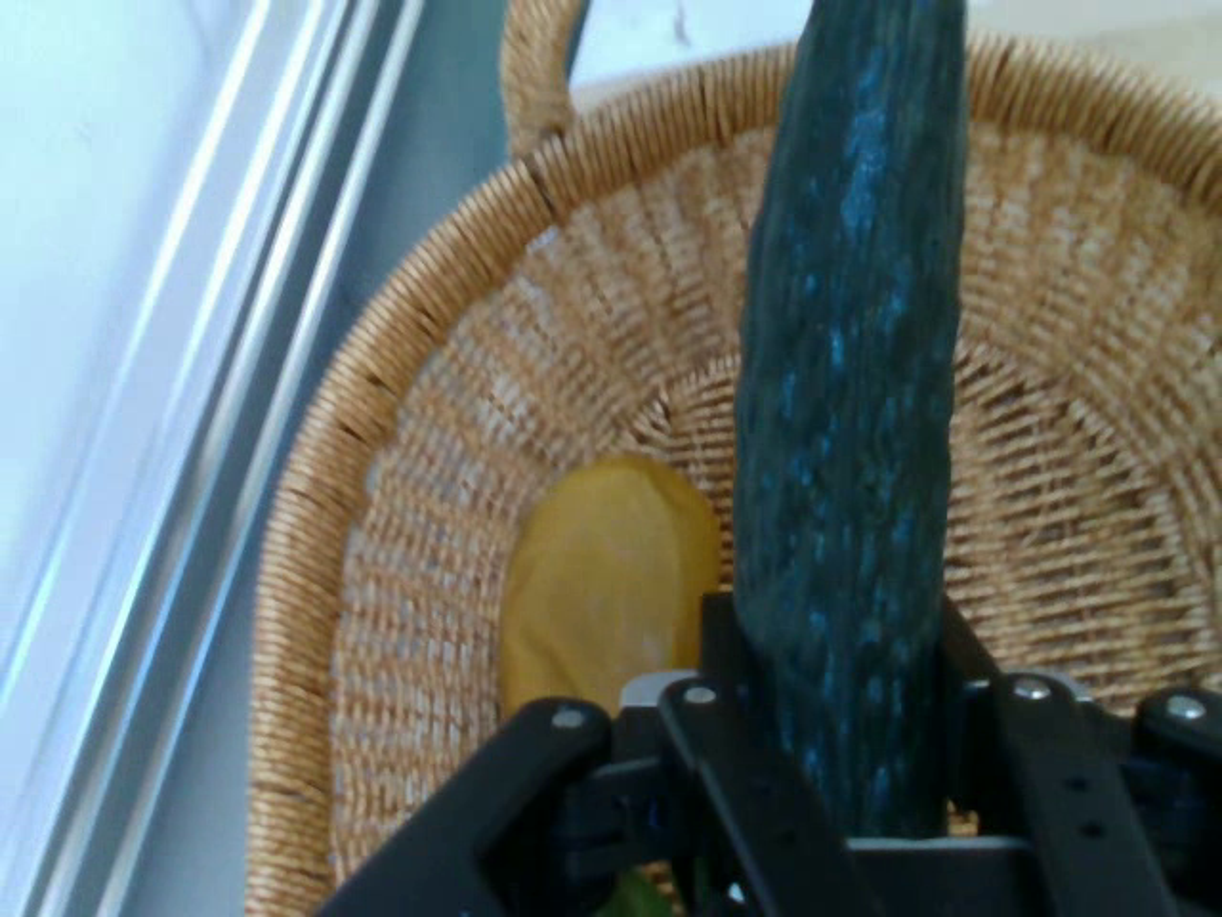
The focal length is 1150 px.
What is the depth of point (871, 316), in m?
0.15
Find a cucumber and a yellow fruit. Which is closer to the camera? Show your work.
Cucumber: at (860, 383), depth ~ 14.9 cm
Yellow fruit: at (602, 583), depth ~ 26.7 cm
Compare the depths: 14.9 < 26.7
Answer: cucumber
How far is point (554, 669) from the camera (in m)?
0.27
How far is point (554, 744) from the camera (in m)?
0.13
